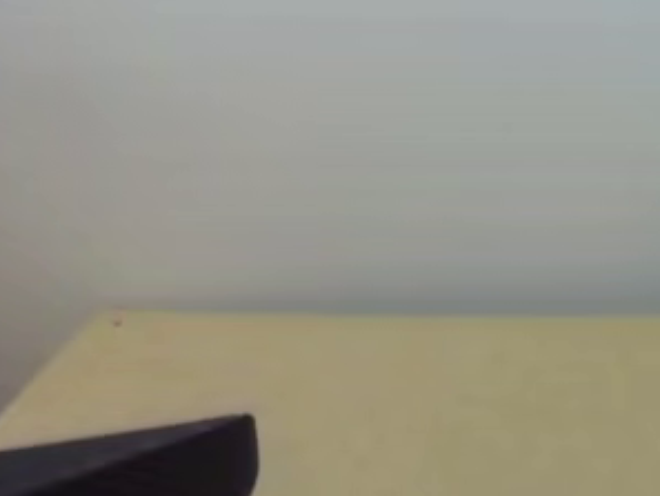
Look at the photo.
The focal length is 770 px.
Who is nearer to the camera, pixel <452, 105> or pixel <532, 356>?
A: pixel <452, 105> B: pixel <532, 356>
B

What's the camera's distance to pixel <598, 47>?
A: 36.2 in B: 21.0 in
B

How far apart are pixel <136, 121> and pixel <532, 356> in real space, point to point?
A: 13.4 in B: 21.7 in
A

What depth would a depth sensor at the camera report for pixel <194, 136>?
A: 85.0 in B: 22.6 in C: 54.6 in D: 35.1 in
B

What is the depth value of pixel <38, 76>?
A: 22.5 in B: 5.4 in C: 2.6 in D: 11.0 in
A

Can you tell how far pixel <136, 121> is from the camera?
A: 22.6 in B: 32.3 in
A

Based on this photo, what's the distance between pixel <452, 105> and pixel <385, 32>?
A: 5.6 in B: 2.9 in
B

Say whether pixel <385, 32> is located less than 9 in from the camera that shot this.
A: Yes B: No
B

